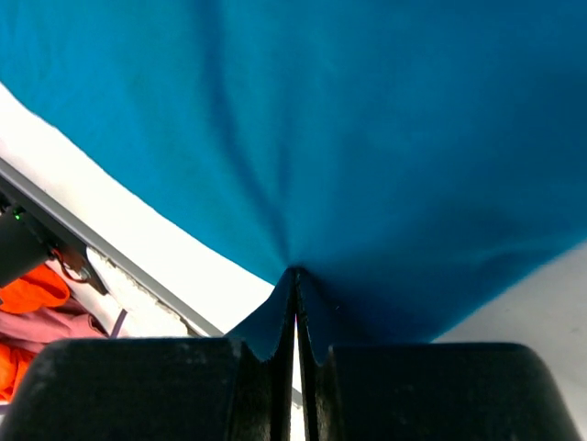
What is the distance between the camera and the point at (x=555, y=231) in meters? 0.079
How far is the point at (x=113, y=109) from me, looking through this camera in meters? 0.160
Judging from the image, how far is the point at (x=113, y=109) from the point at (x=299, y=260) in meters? 0.108
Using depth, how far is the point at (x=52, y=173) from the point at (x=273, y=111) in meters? 0.253
